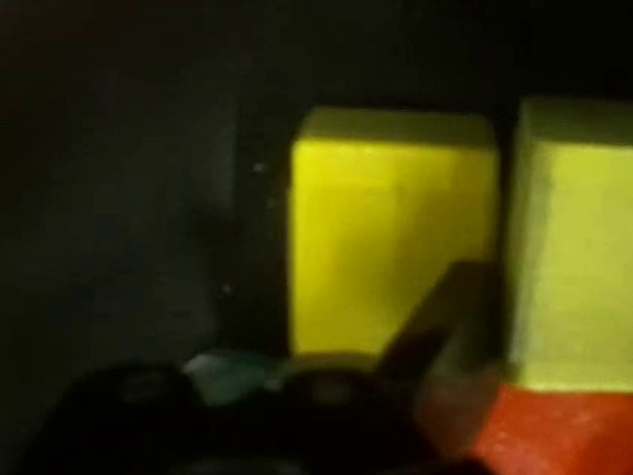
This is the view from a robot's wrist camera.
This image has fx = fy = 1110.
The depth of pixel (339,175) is 15cm.
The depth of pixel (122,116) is 16cm.
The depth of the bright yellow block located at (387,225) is 16cm.
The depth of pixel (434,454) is 11cm.
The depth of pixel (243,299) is 18cm.
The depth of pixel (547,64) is 16cm.
